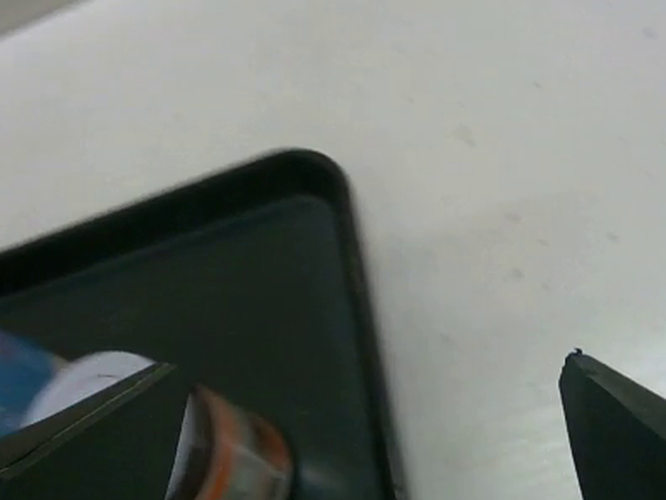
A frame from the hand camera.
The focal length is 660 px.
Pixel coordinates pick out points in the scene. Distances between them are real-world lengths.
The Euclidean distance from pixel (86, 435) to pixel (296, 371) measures 21.3 centimetres.
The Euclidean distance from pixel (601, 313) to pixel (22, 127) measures 40.5 centimetres.
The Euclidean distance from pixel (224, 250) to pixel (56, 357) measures 9.9 centimetres.
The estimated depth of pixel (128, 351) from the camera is 35.8 centimetres.
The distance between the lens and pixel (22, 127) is 48.2 centimetres.
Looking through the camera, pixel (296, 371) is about 31.5 centimetres away.
